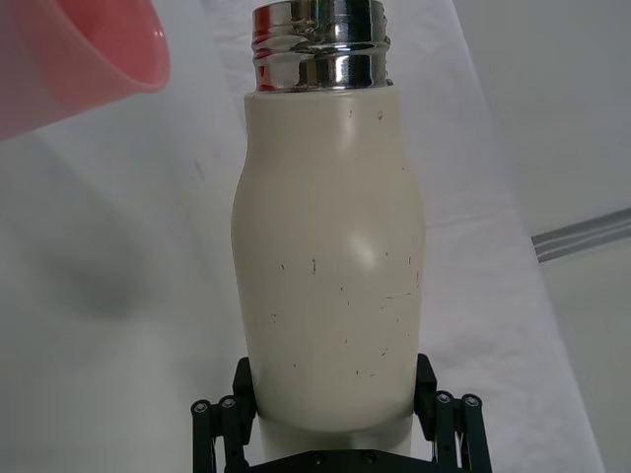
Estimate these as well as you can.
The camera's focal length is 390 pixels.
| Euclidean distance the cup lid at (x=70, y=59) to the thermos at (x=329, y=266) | 3.7in. |
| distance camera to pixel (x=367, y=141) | 4.2in. |
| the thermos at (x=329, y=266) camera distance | 4.4in. |
